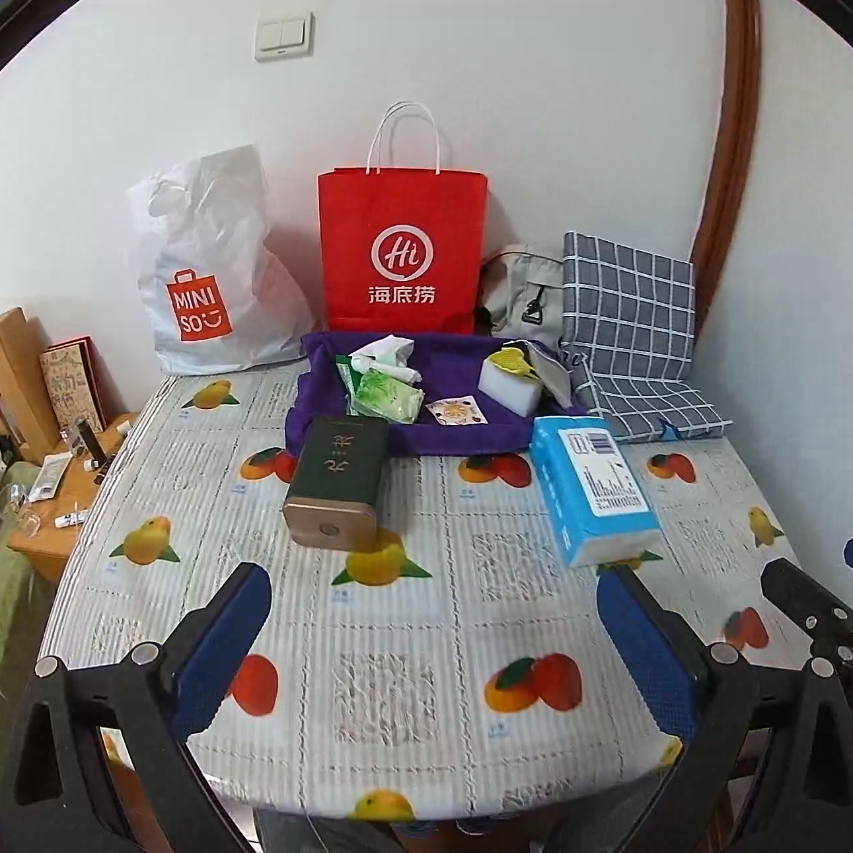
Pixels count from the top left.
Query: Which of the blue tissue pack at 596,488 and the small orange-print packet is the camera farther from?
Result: small orange-print packet
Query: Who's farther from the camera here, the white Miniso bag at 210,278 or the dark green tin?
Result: white Miniso bag
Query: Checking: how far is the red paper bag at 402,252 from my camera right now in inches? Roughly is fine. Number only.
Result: 20
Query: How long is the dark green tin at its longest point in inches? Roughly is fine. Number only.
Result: 5
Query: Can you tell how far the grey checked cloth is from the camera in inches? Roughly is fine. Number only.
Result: 22
